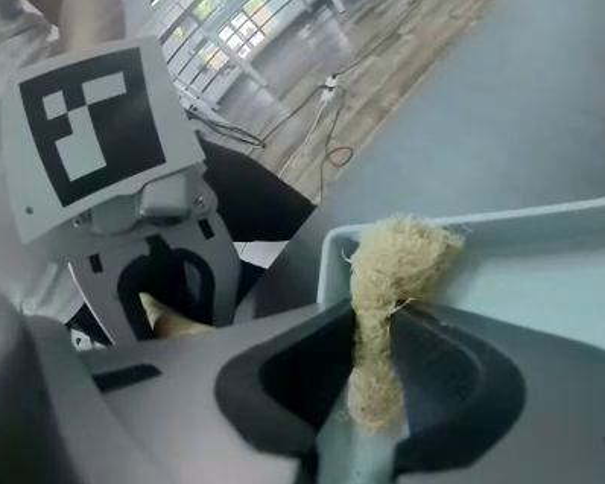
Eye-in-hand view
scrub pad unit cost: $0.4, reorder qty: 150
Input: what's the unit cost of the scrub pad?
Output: The scrub pad costs $0.4 per unit.
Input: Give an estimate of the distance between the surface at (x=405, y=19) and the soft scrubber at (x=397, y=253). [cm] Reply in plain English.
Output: Estimated: 200.0 centimeters.
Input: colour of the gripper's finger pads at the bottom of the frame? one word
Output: black
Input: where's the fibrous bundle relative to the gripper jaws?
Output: between the two jaws
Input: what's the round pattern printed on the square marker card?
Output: not round, it's made of squares and rectangles
